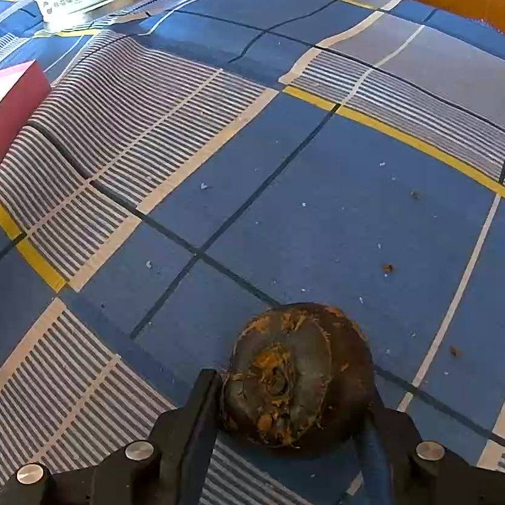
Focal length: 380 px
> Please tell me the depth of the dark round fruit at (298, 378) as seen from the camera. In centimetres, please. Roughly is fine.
10 cm
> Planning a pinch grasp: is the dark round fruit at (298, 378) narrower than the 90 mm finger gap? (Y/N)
Y
